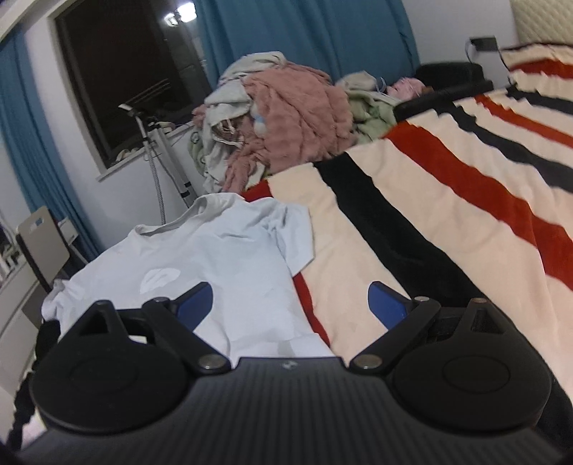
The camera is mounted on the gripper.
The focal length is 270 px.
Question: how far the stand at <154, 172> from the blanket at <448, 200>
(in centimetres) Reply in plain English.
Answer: The straight-line distance between the stand at <154, 172> and the blanket at <448, 200> is 141.1 cm.

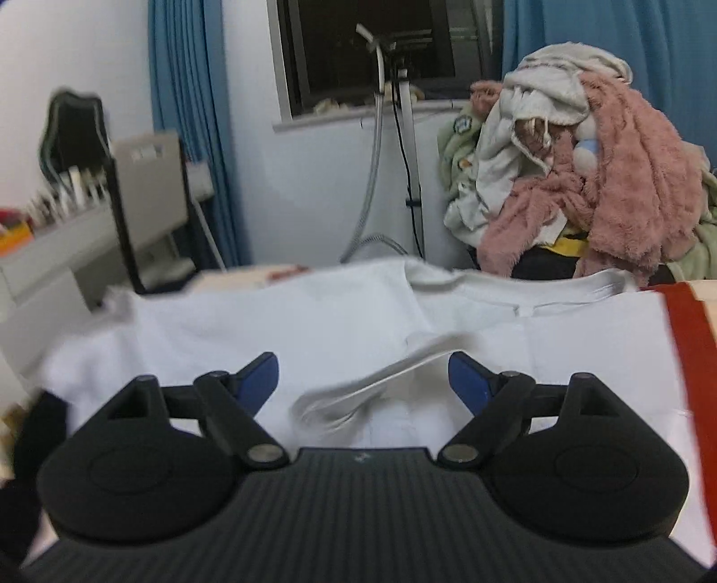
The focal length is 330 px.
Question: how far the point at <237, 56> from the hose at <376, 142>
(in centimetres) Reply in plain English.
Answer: The straight-line distance between the point at <237, 56> and the hose at <376, 142> is 92.7 cm.

